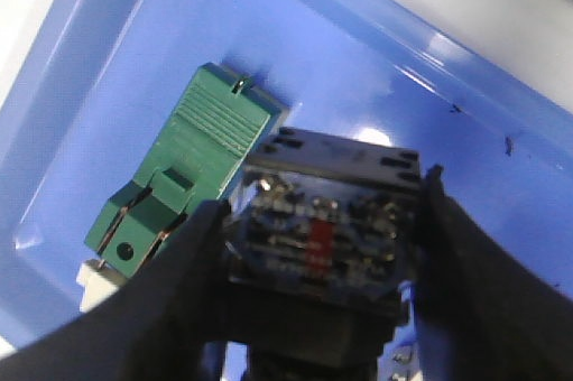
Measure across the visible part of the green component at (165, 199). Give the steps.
True span ≈ 10.7 cm
Edges: (117, 269), (249, 80)
Span in the image = √((249 − 117)² + (269 − 80)²) = 231 px
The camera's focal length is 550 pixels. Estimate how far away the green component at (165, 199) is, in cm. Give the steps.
Depth = focal length × true span / span in the image = 550 × 10.7 / 231 = 25.5 cm
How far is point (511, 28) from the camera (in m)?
0.25
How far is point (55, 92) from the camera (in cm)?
28.2
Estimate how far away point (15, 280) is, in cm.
31.2
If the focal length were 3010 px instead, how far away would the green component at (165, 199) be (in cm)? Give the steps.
Depth = focal length × true span / span in the image = 3010 × 10.7 / 231 = 139.4 cm
